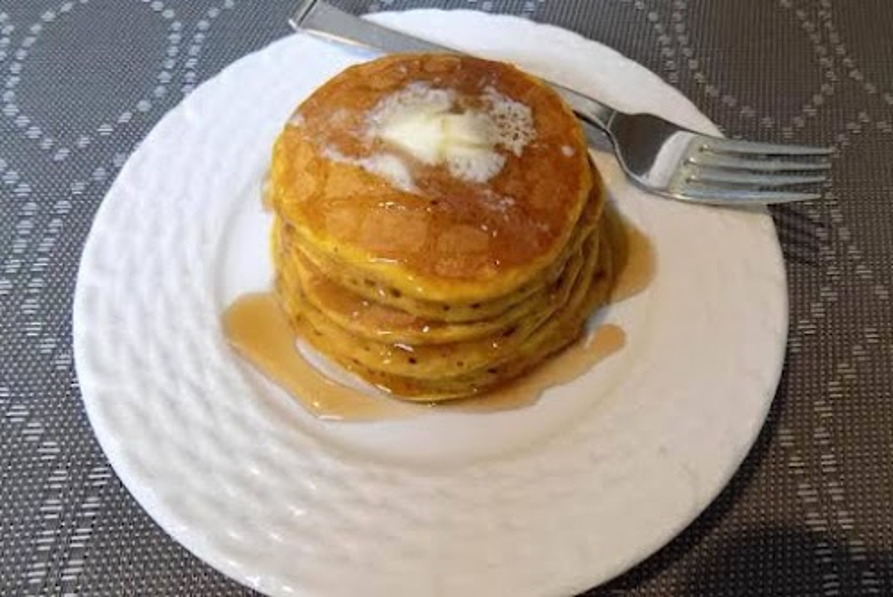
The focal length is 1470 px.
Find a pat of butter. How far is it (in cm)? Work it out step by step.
Pixel: (438, 135)
Endpoints: (379, 129), (494, 140)
Span in the image = sqrt((494 - 379)^2 + (140 - 129)^2) = 116 px
Actual span: about 3.8 cm
Distance from the camera = focal length * actual span / span in the image = 1470 * 3.8 / 116 = 48.2 cm
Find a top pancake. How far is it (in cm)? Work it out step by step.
Pixel: (434, 199)
Endpoints: (273, 164), (585, 199)
Span in the image = sqrt((585 - 273)^2 + (199 - 164)^2) = 314 px
Actual span: about 10.1 cm
Distance from the camera = focal length * actual span / span in the image = 1470 * 10.1 / 314 = 47.3 cm
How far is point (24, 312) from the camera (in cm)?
52.8
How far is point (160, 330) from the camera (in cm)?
48.8
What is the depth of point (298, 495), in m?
0.45
